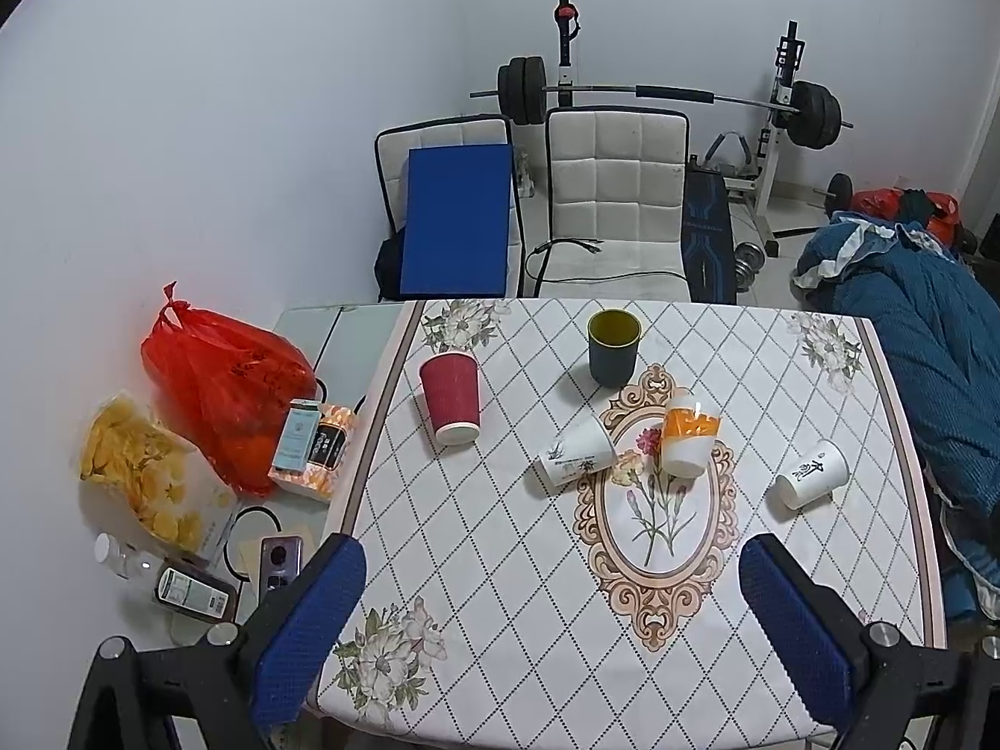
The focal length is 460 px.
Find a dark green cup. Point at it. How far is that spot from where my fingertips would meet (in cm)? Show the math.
Where the fingertips would meet: pixel (549, 521), depth ≈ 13.1 cm
Dark green cup: pixel (614, 331), depth ≈ 63.4 cm
Forward = object depth - fingertip depth = 63.4 - 13.1 = 50.3 cm
Right of the fingertips ≈ 9.1 cm
Down from the fingertips ≈ -13.4 cm
Straight-line distance = sqrt(forward^2 + right^2 + down^2) = sqrt(50.3^2 + 9.1^2 + (-13.4)^2) = 52.8 cm
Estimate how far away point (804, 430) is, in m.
0.618
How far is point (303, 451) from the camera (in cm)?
57.3
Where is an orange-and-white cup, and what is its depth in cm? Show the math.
Pixel: (689, 425)
Edges: (681, 477), (696, 397)
Apparent size = sqrt((696 - 681)^2 + (477 - 397)^2) = 81 px
True size ≈ 10.7 cm
Depth = focal length * true size / apparent size = 460 * 10.7 / 81 = 60.8 cm
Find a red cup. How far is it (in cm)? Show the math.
Pixel: (448, 375)
Edges: (447, 351), (453, 444)
Apparent size = sqrt((453 - 447)^2 + (444 - 351)^2) = 93 px
True size ≈ 13.0 cm
Depth = focal length * true size / apparent size = 460 * 13.0 / 93 = 64.3 cm
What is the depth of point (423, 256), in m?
1.169
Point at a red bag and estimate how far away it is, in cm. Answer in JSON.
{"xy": [233, 378], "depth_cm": 54.5}
